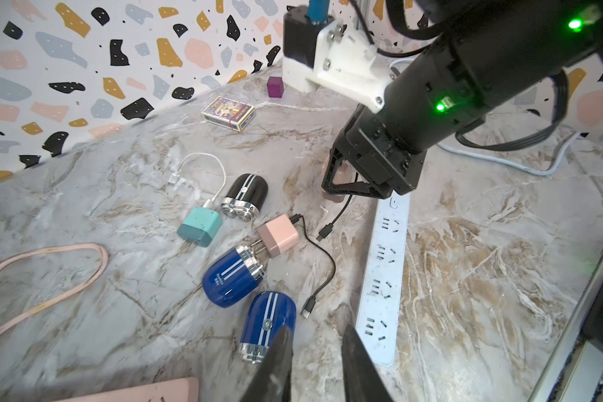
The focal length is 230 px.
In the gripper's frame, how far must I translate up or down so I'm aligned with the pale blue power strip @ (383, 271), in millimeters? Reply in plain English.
The gripper's vertical error to the pale blue power strip @ (383, 271), expressed in its own frame, is 103 millimeters down.
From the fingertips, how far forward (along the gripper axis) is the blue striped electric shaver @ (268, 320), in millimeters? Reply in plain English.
The axial distance from the jaws to the blue striped electric shaver @ (268, 320) is 104 millimeters.
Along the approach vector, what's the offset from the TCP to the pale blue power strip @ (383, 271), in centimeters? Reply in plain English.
The fingertips would come level with the pale blue power strip @ (383, 271) after a forward move of 15.5 centimeters.
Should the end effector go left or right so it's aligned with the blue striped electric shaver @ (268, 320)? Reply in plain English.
To center on the blue striped electric shaver @ (268, 320), the arm must translate left.
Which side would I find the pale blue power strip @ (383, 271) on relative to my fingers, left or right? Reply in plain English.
Relative to my fingers, the pale blue power strip @ (383, 271) is on my right.
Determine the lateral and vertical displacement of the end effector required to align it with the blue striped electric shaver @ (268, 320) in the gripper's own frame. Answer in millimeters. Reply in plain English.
The in-plane displacement from the gripper axis to the blue striped electric shaver @ (268, 320) amounts to 53 millimeters left and 123 millimeters down.
